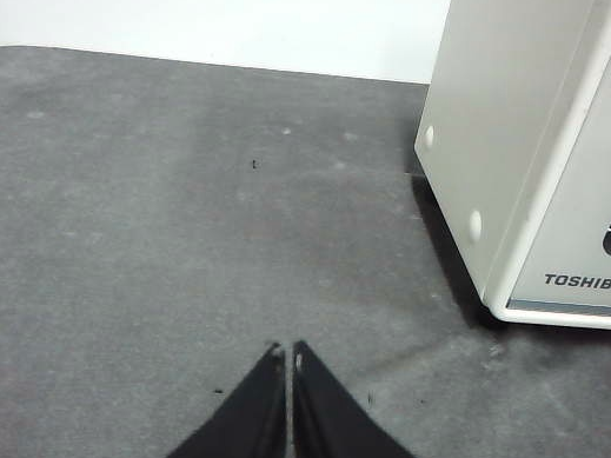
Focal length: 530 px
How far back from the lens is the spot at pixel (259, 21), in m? Roughly 0.646 meters
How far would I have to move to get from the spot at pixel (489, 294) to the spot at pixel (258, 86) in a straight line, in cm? Roughly 42.2 centimeters
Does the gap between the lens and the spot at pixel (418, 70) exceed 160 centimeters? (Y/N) N
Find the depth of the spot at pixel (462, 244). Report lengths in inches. Roughly 12.5 inches
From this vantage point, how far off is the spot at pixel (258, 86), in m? Roughly 0.620 meters
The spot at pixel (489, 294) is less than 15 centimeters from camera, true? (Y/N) N
